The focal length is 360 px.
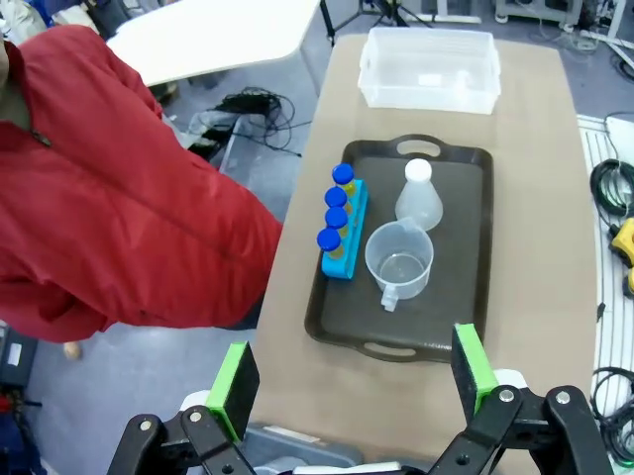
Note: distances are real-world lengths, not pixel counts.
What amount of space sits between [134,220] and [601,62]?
260.5 centimetres

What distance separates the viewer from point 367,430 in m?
0.518

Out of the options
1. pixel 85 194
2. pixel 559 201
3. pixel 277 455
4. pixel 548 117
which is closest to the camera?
pixel 85 194

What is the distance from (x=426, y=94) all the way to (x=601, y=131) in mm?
545

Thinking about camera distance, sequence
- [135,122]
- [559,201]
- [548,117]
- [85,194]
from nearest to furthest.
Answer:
[85,194] < [135,122] < [559,201] < [548,117]

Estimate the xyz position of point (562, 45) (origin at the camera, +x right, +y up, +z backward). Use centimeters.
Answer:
(155.2, 127.2, -167.6)

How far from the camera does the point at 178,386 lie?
1590 millimetres

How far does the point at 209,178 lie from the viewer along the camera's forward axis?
0.664 meters

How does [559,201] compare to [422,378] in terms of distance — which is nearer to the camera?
[422,378]

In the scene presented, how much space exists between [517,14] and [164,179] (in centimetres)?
233.0

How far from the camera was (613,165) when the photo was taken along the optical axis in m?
0.654

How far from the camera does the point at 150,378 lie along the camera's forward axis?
5.388ft

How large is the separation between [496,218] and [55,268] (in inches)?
28.24

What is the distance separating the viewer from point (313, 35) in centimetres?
212.4

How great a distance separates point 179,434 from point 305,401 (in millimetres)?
509

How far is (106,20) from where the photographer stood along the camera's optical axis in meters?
2.169

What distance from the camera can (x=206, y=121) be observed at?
200.8cm

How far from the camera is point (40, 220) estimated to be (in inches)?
15.07

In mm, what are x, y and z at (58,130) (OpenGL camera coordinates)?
(-360, 156, -387)

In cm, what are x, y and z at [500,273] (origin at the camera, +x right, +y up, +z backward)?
(30.4, -5.1, -55.3)

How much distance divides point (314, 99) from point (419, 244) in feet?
5.638

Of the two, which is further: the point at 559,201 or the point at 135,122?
the point at 559,201

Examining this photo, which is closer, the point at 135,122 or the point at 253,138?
the point at 135,122
